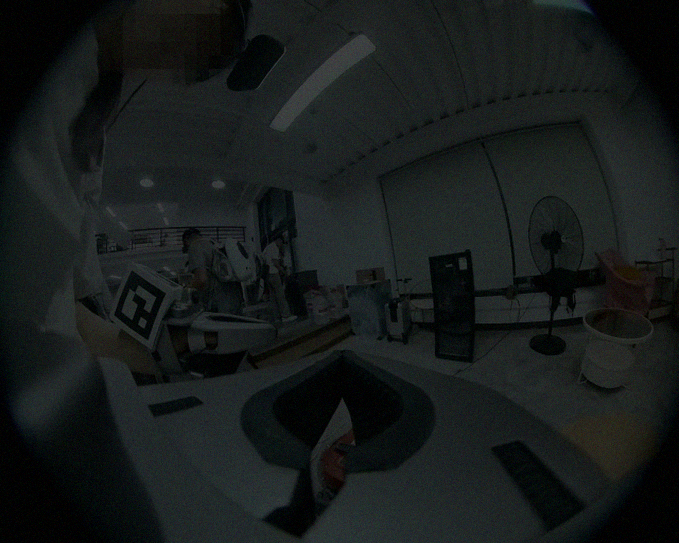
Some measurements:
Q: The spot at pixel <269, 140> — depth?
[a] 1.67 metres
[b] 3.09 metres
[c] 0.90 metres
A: [a] 1.67 metres
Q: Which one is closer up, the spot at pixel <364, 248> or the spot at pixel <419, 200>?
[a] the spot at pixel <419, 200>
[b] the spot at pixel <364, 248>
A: [a] the spot at pixel <419, 200>
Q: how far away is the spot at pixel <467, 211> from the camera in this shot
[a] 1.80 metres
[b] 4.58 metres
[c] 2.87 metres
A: [a] 1.80 metres
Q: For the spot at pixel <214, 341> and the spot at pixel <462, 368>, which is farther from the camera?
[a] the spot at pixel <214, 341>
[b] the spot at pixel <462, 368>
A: [b] the spot at pixel <462, 368>
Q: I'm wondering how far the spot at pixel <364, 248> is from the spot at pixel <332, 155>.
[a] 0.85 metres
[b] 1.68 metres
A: [b] 1.68 metres
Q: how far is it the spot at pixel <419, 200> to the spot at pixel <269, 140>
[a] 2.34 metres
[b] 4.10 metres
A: [a] 2.34 metres
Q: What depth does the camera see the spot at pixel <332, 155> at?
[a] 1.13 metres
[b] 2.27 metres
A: [b] 2.27 metres
